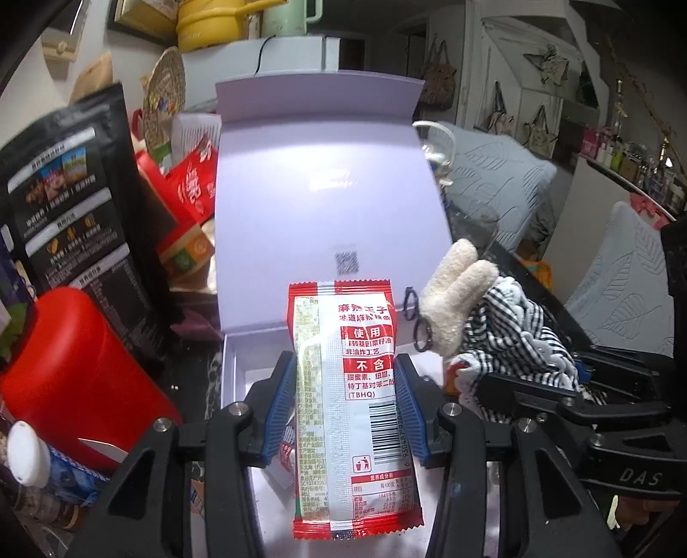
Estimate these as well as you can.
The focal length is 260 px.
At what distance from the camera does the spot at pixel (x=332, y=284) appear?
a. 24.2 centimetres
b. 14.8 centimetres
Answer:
b
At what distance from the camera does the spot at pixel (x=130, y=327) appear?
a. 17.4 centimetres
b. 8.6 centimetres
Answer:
a
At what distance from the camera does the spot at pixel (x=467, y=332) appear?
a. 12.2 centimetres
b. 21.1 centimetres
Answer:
a
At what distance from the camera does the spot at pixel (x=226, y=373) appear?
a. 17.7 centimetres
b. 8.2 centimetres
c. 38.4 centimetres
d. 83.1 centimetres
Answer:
a
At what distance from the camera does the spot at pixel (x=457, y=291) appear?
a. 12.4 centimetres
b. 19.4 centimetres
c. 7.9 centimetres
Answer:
a
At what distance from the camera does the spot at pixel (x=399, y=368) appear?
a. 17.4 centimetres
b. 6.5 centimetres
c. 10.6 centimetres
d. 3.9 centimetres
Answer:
c
